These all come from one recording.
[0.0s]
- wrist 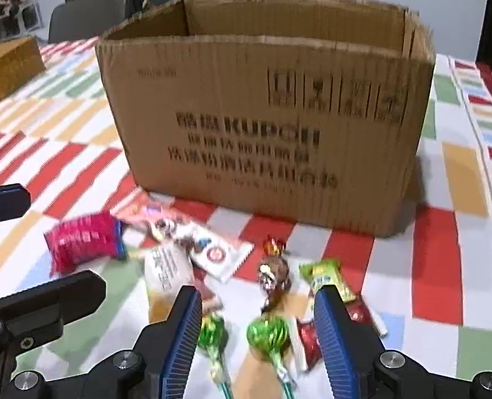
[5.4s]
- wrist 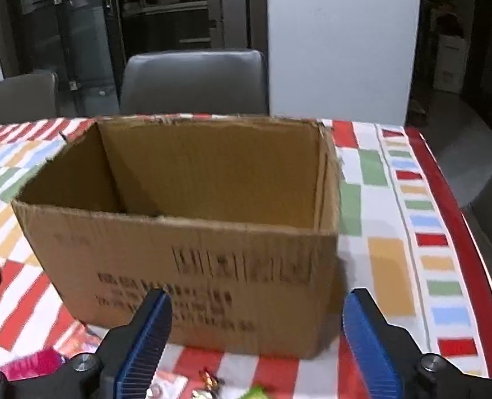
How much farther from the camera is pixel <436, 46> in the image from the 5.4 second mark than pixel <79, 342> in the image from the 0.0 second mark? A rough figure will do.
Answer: 263 centimeters
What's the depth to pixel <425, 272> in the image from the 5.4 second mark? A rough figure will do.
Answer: Around 33 centimeters
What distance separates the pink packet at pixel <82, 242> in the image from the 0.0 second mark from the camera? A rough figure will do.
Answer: Around 25 centimeters
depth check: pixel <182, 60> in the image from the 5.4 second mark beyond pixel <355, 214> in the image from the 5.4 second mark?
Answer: Yep
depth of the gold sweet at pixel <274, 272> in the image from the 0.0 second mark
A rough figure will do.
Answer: Around 23 centimeters
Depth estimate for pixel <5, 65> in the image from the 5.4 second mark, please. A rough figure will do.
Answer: Around 157 centimeters
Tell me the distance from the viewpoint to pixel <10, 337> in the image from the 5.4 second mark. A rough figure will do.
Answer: Around 28 centimeters
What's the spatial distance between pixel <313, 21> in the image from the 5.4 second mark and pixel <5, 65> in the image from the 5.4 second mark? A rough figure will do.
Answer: Around 172 centimeters
